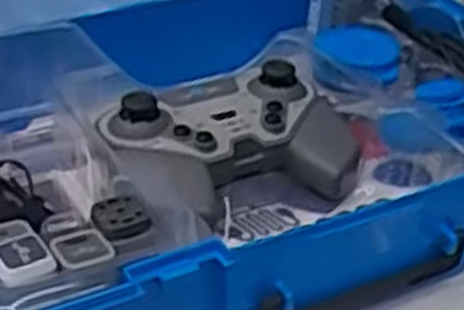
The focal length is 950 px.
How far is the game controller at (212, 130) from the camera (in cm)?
53.9
